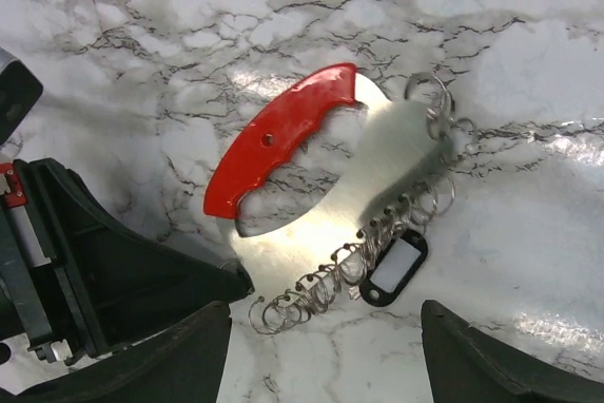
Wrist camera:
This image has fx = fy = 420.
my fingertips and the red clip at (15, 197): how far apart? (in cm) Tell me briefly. About 15.3 centimeters straight-line.
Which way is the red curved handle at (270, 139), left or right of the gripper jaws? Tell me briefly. Pretty sure it's left.
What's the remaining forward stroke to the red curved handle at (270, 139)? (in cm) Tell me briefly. 11.5 centimeters in the pointing direction.
